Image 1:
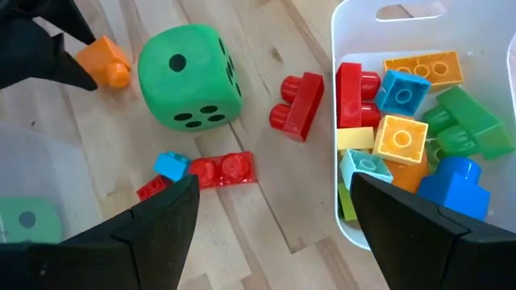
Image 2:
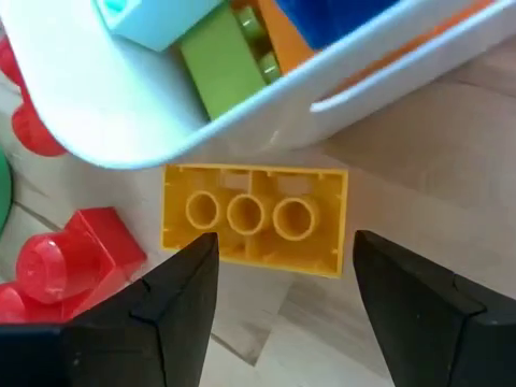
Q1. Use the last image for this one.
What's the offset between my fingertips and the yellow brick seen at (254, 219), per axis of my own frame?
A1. Expressed in the hand's own frame, the displacement to the yellow brick seen at (254, 219) is 1.2 cm to the left, 0.6 cm up and 1.0 cm forward.

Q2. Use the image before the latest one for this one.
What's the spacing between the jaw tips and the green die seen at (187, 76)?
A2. Distance from the fingertips to the green die seen at (187, 76): 15.6 cm.

